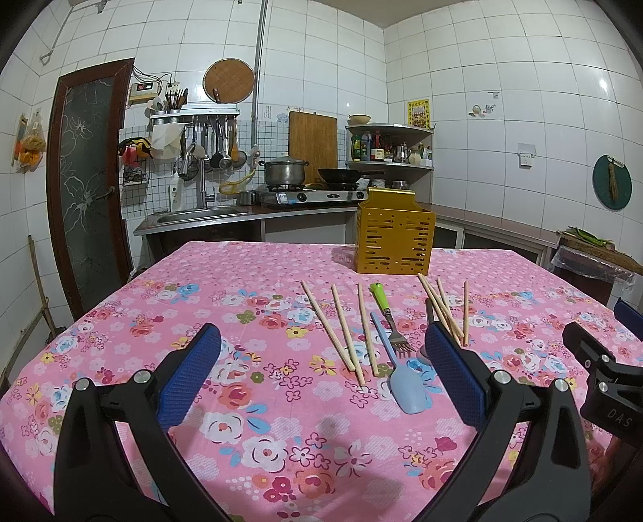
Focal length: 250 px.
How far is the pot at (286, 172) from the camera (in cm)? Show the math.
Actual size ≈ 16.8 cm
Edges: (283, 156), (284, 185)
Size in the image = √((284 - 283)² + (185 - 156)²) = 29 px
Distance = focal length · actual size / size in the image = 250 · 16.8 / 29 = 144.8 cm
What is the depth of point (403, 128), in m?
1.752
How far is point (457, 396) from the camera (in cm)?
7.2
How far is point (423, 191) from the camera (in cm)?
200.6
